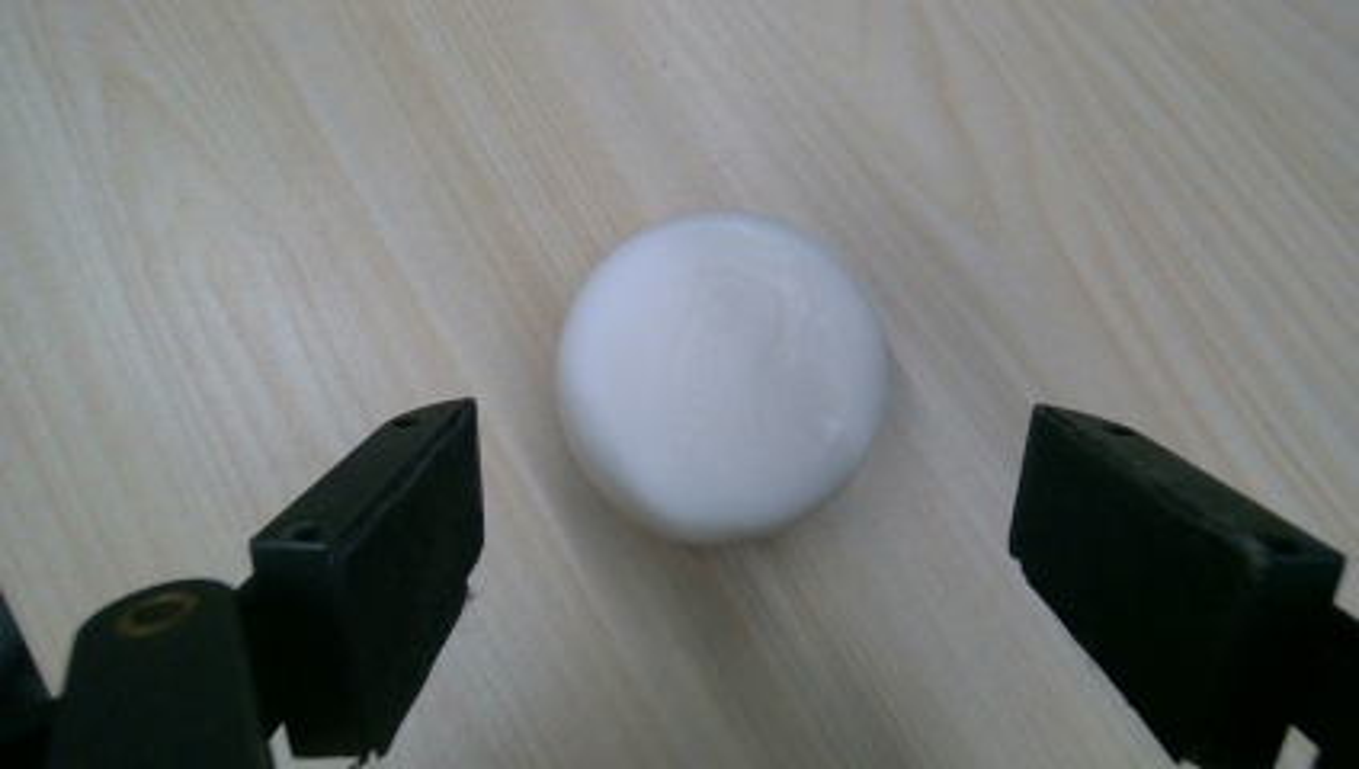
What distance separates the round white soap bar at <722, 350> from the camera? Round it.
about 0.13 meters
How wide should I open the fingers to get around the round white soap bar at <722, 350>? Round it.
about 0.06 meters
